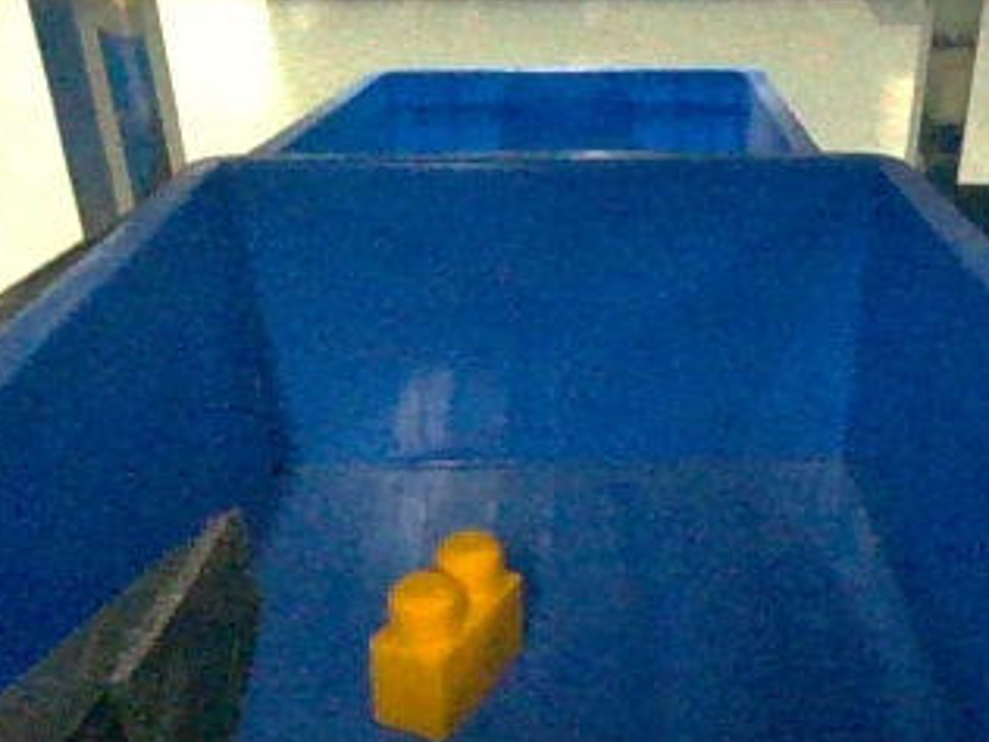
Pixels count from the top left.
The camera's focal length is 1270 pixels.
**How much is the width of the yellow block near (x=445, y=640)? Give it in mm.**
76 millimeters.

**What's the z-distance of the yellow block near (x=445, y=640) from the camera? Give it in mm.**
471 millimeters.

